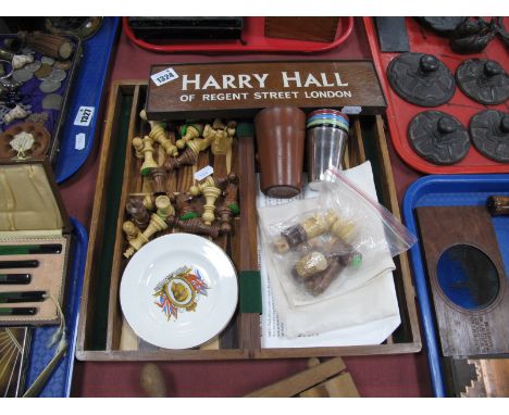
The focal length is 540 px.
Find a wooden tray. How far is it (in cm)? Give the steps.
Pixel: (243, 253)
Endpoints: (92, 230), (409, 269)
Size in pixels = √((409 - 92)² + (269 - 230)²) = 319 px
Real size ≈ 42.8 cm
Distance = focal length × real size / size in pixels = 540 × 42.8 / 319 = 72.5 cm
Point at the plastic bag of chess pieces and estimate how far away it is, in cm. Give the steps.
Pixel: (332, 241)
Endpoints: (268, 263), (397, 219)
Size in pixels = √((397 - 268)² + (263 - 219)²) = 136 px
Real size ≈ 17.9 cm
Distance = focal length × real size / size in pixels = 540 × 17.9 / 136 = 71.1 cm
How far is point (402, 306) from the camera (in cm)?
69.2
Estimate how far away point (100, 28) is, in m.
0.965
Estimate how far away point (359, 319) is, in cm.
67.3
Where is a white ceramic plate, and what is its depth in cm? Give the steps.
Pixel: (201, 303)
Endpoints: (126, 319), (231, 262)
Size in pixels = √((231 - 126)² + (319 - 262)²) = 119 px
Real size ≈ 15.1 cm
Distance = focal length × real size / size in pixels = 540 × 15.1 / 119 = 68.5 cm
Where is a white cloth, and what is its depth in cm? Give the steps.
Pixel: (347, 303)
Endpoints: (306, 195), (351, 344)
Size in pixels = √((351 - 306)² + (344 - 195)²) = 156 px
Real size ≈ 19.5 cm
Distance = focal length × real size / size in pixels = 540 × 19.5 / 156 = 67.5 cm
